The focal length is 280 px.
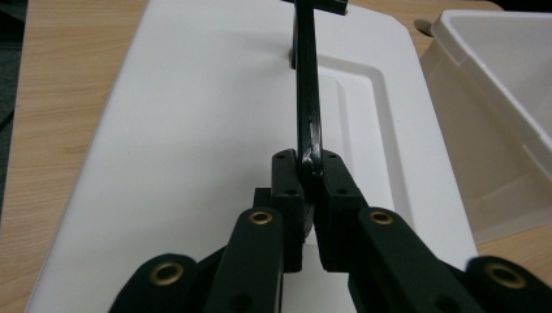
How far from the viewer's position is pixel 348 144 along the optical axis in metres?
0.19

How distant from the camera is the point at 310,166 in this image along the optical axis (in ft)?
0.29

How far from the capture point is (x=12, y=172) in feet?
0.70

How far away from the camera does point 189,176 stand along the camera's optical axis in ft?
0.45

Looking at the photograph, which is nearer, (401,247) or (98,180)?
(401,247)

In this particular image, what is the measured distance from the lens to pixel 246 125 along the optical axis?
0.559 ft

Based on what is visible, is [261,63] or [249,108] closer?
[249,108]

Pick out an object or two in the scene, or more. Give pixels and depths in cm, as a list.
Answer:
- lid (195, 131): 16.1 cm
- black handle (309, 103): 9.5 cm

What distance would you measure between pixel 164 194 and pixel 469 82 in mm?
215

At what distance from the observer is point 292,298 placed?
110 millimetres

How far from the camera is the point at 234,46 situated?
20.2 centimetres

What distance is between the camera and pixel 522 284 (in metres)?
0.05

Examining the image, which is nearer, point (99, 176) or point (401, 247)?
point (401, 247)

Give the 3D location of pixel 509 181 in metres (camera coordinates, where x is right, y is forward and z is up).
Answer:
(0.157, 0.189, -0.017)

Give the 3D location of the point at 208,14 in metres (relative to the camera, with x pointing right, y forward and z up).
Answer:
(-0.051, 0.212, 0.107)

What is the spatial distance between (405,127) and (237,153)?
0.398 ft

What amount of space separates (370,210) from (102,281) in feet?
0.30

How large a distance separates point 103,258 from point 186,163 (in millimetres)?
57
